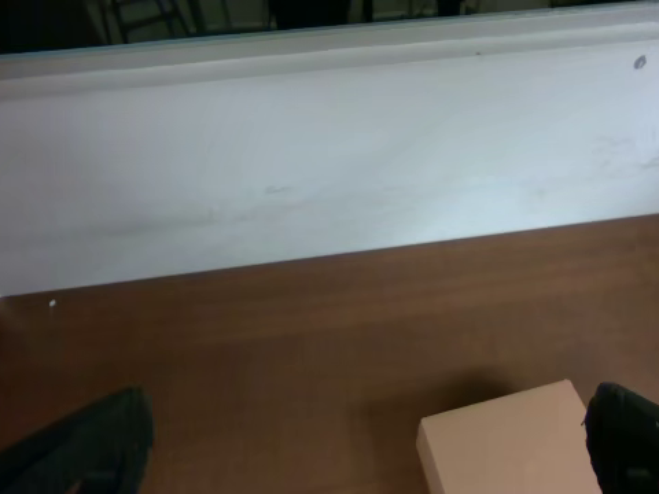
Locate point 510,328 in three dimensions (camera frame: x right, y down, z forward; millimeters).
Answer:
(293, 133, 697)

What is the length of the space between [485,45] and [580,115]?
211 millimetres

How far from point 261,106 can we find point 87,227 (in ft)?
1.163

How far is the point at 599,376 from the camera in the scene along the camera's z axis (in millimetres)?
628

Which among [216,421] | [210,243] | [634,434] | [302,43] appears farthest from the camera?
[210,243]

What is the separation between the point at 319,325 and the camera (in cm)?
73.8

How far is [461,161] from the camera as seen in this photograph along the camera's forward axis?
69.0 cm

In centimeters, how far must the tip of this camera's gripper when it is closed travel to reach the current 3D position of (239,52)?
53.9

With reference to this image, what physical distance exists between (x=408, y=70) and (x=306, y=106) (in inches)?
5.54

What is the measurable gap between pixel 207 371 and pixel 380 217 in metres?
0.373

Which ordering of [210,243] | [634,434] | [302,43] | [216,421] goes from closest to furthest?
[634,434] < [302,43] < [216,421] < [210,243]

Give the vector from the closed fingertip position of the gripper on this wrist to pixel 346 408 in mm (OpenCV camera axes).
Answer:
(17, 199, 548)

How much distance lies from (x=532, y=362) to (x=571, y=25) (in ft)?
1.564

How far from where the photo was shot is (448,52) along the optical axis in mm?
551

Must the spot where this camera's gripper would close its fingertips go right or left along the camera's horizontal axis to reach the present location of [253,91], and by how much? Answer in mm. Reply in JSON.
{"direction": "left", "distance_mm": 104}

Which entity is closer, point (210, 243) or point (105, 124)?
point (105, 124)

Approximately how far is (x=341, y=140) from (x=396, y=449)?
43.7 cm

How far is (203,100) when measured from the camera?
0.582 meters

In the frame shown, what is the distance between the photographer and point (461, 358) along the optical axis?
0.672 metres

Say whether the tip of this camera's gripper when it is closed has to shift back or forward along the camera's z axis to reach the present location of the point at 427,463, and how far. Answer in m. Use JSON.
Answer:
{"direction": "forward", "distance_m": 0.439}

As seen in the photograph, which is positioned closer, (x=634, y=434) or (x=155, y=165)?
(x=634, y=434)

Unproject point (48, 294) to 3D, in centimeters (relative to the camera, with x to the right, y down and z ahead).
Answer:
(-49.4, 8.4, 83.6)

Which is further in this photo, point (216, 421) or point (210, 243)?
point (210, 243)

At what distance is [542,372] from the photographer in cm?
64.3

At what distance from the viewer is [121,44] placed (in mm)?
586

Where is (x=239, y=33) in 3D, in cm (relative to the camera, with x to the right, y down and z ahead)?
(-11.2, -27.0, 57.6)

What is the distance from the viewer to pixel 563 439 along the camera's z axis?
0.486m
